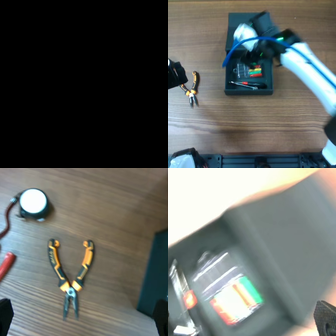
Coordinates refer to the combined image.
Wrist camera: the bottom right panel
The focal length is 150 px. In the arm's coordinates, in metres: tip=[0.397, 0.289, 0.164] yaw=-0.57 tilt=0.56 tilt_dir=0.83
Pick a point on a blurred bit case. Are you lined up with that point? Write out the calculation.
Blurred bit case: at (231, 292)
Going straight down, the gripper lands at: (231, 283)
Gap right in the image ≈ 0.001 m
Gap up in the image ≈ -0.016 m
Image right, in the arm's axes = (cos(yaw), sin(yaw)) = (cos(-0.57), sin(-0.57)) = (0.842, -0.540)
Image up, in the arm's axes = (-sin(yaw), cos(yaw)) = (0.540, 0.842)
Move = gap right × image right + gap up × image up = 0.001 × (0.842, -0.540) + (-0.016) × (0.540, 0.842) = (-0.008, -0.014) m
Target = tip + move = (0.397, 0.289) + (-0.008, -0.014) = (0.389, 0.275) m
Distance to move = √((-0.008)² + (-0.014)²) = 0.016 m
Lined up (within 0.02 m)? 0.016 < 0.02, so yes
